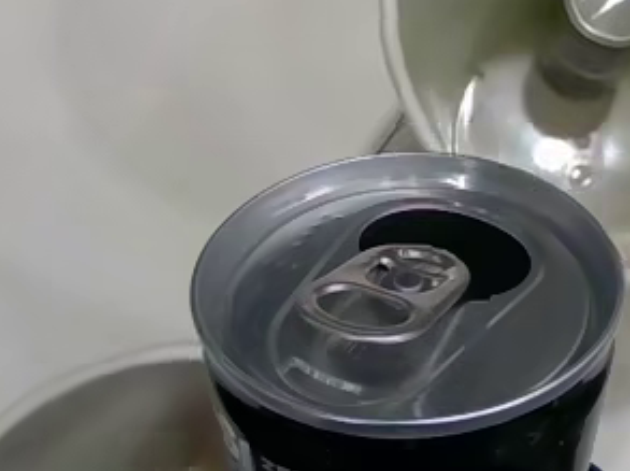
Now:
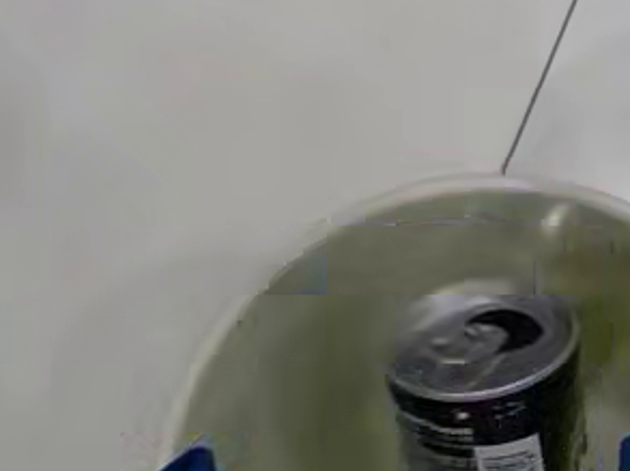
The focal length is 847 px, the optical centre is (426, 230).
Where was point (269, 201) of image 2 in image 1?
out of view
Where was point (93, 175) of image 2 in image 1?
out of view
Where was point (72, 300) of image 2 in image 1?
out of view
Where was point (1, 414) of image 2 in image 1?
out of view
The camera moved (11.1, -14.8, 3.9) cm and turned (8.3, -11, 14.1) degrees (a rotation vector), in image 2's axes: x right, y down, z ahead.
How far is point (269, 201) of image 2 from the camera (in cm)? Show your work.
In image 1: out of view, so can't triangulate
Estimated depth ≈ 53.9 cm
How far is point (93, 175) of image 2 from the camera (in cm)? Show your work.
In image 1: out of view, so can't triangulate
Estimated depth ≈ 58.0 cm
